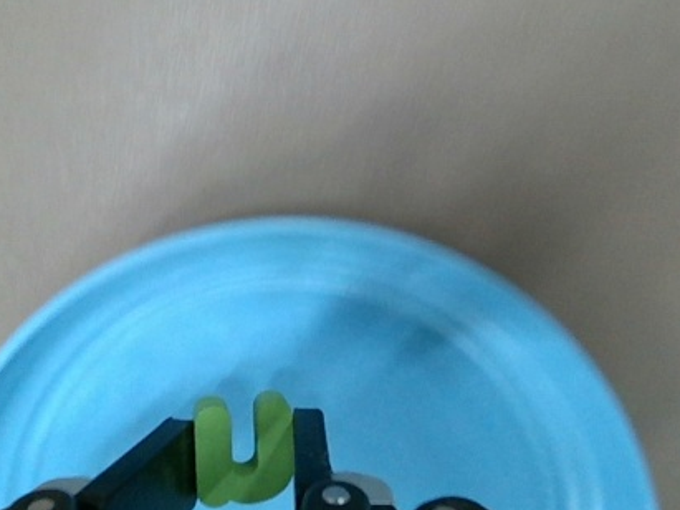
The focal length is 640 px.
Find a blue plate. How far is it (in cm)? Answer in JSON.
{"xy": [449, 386], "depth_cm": 18.0}
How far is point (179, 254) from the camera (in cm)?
16.7
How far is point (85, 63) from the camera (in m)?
0.18
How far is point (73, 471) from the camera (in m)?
0.19
